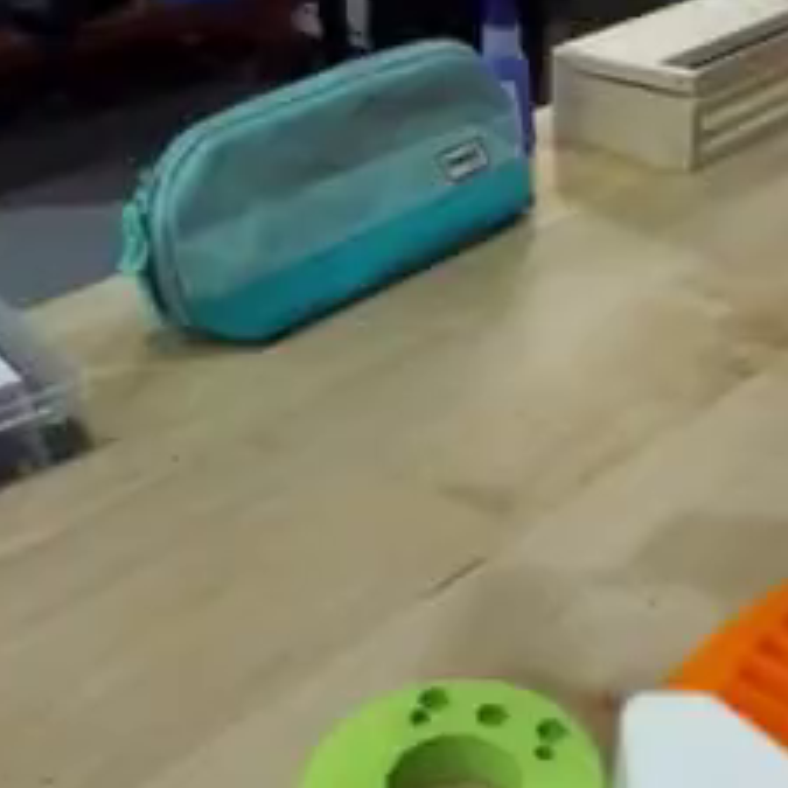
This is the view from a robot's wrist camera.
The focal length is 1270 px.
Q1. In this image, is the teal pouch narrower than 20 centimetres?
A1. yes

